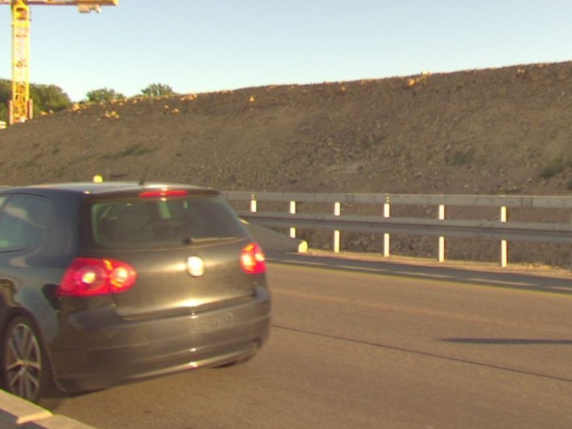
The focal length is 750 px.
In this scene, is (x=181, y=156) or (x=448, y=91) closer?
(x=448, y=91)

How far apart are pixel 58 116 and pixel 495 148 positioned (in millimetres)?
32153

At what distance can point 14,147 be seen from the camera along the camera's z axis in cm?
4299

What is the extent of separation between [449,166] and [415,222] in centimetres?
184

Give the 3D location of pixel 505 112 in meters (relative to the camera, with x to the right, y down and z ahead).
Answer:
(6.58, -2.97, 21.82)

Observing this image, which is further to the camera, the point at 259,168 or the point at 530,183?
the point at 259,168

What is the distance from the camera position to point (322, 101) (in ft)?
95.3

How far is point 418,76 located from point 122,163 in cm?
1311

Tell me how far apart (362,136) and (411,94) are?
2771mm

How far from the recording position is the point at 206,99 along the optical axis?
1419 inches

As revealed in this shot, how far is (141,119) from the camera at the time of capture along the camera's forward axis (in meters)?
37.1

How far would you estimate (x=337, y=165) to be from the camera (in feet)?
77.5

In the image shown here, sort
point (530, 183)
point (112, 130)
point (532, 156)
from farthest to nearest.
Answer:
point (112, 130) → point (532, 156) → point (530, 183)

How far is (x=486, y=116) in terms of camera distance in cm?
2211

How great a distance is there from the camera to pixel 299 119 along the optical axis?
2846cm

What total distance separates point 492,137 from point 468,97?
278 centimetres

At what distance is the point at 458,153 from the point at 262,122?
35.5 feet

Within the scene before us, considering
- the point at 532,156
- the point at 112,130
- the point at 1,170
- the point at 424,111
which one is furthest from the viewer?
the point at 1,170

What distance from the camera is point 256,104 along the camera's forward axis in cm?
3199

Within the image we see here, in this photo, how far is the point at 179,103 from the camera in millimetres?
36896

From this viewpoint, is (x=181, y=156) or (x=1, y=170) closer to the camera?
(x=181, y=156)

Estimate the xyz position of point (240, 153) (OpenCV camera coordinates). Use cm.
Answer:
(-156, -220, 2801)

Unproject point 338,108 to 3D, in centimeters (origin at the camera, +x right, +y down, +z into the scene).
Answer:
(197, -377, 2746)
